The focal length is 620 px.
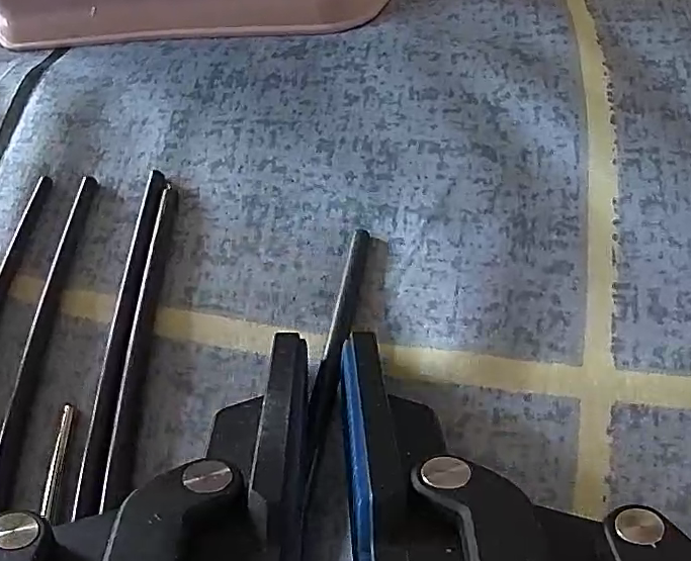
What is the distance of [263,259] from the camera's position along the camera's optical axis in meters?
0.142

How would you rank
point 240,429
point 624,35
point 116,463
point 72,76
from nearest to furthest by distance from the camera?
point 240,429 → point 116,463 → point 624,35 → point 72,76

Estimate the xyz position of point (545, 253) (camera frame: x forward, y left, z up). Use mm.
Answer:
(133, -44, 5)

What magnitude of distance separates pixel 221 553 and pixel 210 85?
13.0cm

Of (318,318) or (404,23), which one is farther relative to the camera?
(404,23)

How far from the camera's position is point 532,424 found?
4.67 inches

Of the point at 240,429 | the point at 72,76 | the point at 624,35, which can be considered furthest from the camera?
the point at 72,76

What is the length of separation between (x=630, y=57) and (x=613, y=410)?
0.096 metres

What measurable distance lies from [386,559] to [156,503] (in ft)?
0.099

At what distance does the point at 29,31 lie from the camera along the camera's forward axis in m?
0.184

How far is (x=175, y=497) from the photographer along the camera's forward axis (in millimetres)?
77

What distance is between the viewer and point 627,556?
6.5cm

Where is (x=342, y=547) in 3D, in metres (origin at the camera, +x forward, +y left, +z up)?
(0.114, 0.000, -0.052)

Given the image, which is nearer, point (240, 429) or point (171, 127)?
point (240, 429)

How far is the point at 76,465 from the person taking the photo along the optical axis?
0.127 meters

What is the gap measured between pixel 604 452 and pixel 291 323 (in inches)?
2.80

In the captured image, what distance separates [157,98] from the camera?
0.166 m

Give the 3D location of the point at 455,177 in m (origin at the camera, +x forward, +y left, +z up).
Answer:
(0.143, -0.026, 0.024)

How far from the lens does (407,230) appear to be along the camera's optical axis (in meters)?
0.140

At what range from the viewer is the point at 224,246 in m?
0.145

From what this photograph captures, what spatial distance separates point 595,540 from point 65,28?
0.204m

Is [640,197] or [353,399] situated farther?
[640,197]

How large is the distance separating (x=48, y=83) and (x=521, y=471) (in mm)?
173
